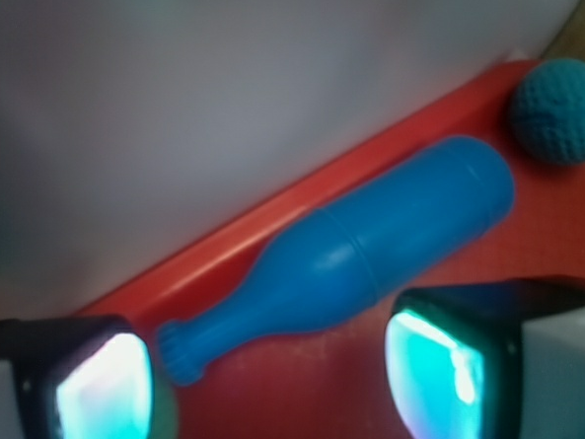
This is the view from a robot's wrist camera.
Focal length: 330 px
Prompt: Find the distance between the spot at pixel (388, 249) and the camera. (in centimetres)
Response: 9.0 cm

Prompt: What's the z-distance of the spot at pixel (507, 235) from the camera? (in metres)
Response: 0.120 m

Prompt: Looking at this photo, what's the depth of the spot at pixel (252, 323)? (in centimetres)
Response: 8.6 cm

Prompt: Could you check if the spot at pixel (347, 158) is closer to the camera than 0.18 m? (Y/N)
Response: Y

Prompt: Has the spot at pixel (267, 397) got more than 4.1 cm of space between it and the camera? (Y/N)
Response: Y

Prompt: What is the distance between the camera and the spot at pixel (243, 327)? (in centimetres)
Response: 8.6 cm

